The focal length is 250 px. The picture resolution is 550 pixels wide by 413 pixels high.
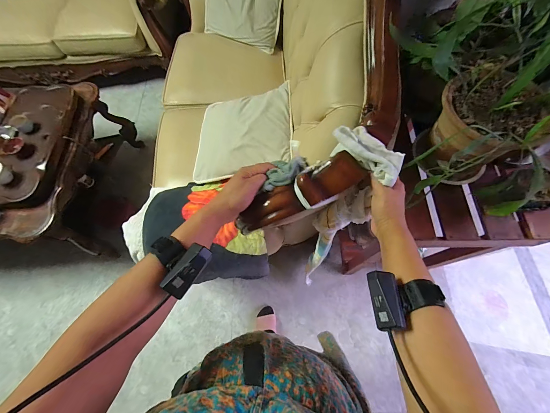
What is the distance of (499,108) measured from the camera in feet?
1.710

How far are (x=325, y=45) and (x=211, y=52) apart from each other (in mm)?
905

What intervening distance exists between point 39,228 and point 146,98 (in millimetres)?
1350

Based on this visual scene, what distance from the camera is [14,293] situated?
131.3 centimetres

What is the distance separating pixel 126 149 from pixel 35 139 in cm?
51.8

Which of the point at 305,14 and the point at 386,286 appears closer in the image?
the point at 386,286

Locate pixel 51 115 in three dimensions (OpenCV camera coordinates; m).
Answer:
(-1.045, -0.427, 1.150)

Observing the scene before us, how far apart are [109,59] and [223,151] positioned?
1.492 m

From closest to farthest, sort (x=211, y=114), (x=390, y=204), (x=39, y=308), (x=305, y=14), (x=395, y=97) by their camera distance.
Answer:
(x=390, y=204), (x=395, y=97), (x=305, y=14), (x=211, y=114), (x=39, y=308)

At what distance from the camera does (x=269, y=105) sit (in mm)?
1044

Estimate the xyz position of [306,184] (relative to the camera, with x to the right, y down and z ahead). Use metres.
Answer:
(0.051, -0.035, 0.395)

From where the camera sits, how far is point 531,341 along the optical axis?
1.197 m

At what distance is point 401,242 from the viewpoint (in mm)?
370

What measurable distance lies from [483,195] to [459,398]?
0.591 meters

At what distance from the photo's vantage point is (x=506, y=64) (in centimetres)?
57.2

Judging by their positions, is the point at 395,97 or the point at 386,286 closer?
the point at 386,286

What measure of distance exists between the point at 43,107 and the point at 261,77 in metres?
1.057

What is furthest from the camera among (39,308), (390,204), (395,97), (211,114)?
(39,308)

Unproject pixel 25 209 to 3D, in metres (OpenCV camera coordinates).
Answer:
(-1.035, 0.011, 1.018)

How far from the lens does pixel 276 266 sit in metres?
1.326

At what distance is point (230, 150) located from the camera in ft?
3.292

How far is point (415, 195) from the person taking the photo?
0.601m

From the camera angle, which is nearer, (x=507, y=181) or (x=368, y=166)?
(x=368, y=166)
